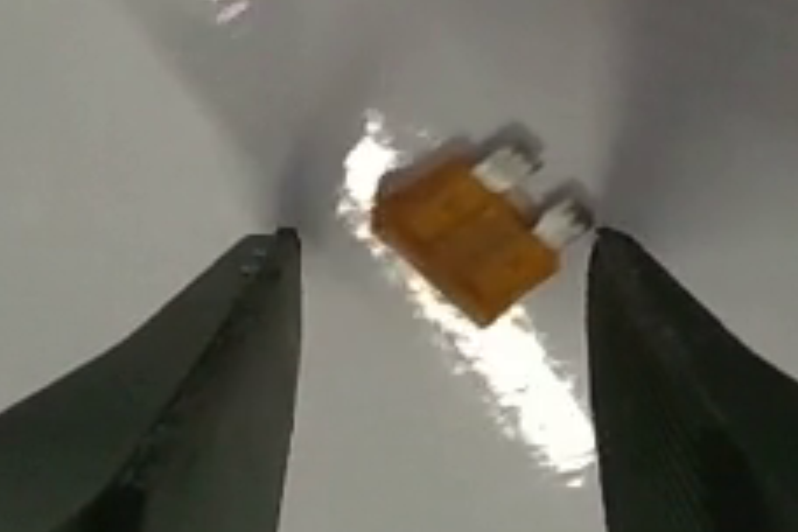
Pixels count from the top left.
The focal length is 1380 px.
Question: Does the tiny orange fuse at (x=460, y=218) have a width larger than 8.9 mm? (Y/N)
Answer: Y

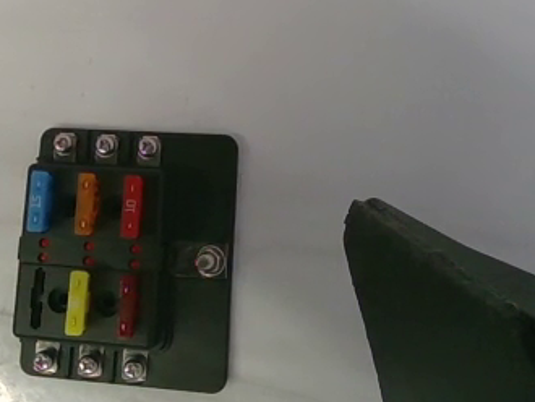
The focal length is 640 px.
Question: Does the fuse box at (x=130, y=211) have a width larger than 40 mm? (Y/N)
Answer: Y

